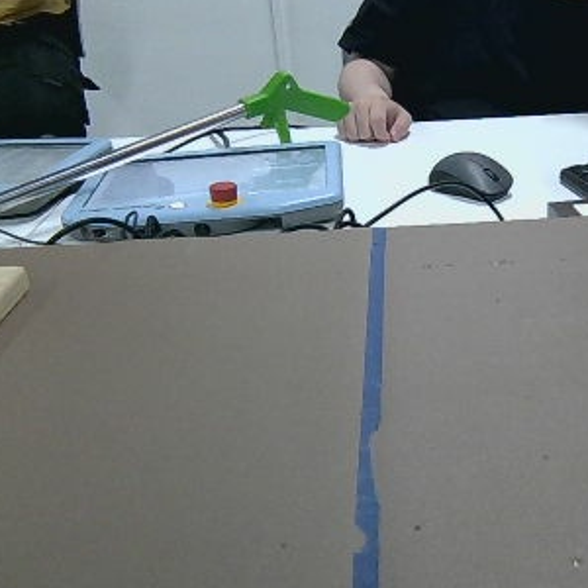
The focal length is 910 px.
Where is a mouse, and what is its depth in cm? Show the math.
Location: (475, 169)
Edges: (432, 172), (512, 179)
Span in the image = √((512 − 432)² + (179 − 172)²) = 80 px
Physical span ≈ 9.3 cm
Distance = focal length × physical span / span in the image = 910 × 9.3 / 80 = 105.8 cm
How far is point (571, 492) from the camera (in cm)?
39.2
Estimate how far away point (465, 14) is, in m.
1.415
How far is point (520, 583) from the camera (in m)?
0.344
